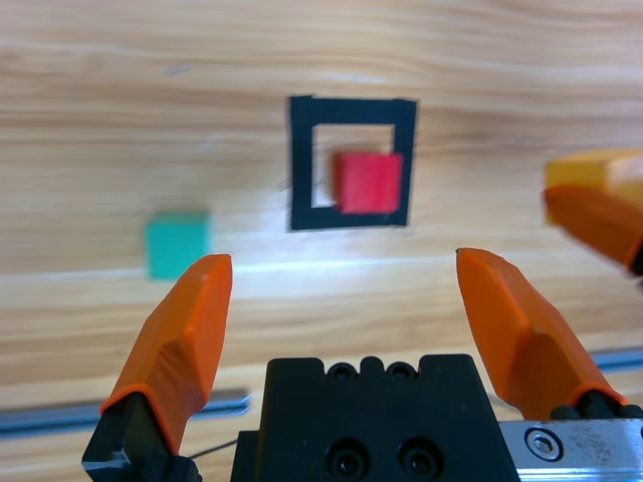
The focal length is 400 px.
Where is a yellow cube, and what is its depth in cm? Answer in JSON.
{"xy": [583, 172], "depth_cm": 20.4}
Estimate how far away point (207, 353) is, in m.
0.11
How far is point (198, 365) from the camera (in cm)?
10.0
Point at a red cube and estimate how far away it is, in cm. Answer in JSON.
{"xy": [368, 182], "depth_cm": 27.7}
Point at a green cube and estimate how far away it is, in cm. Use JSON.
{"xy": [176, 245], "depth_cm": 26.4}
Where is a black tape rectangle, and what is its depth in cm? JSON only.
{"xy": [301, 166], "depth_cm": 30.5}
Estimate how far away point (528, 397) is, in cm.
9.8
